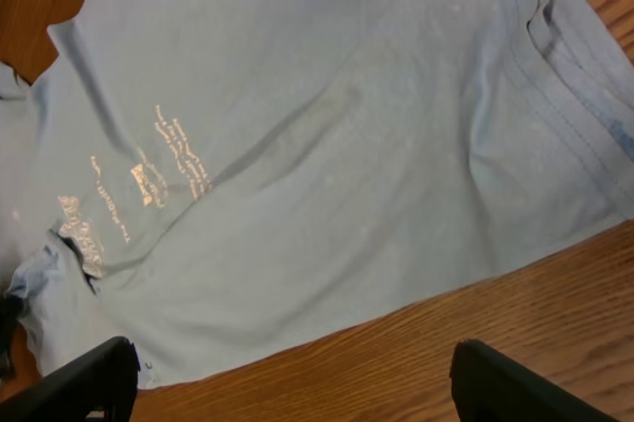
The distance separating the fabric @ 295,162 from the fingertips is 7 inches.
